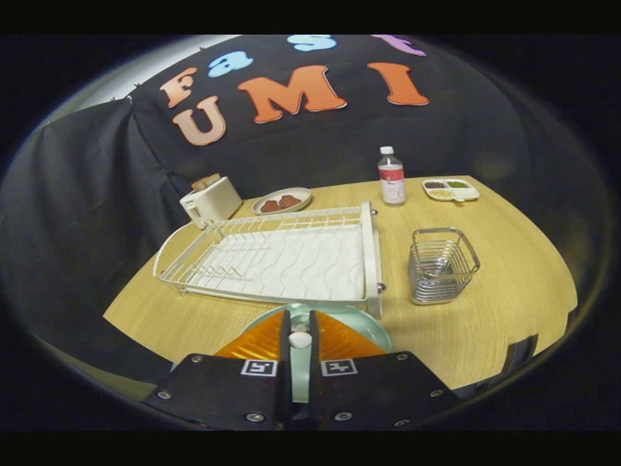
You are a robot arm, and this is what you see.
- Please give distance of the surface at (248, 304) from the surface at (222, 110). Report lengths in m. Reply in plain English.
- The estimated distance from the surface at (222, 110) to the surface at (248, 304) is 0.721 m.
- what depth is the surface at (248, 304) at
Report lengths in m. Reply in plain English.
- The surface at (248, 304) is at a depth of 0.320 m.
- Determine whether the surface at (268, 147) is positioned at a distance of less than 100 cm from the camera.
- yes
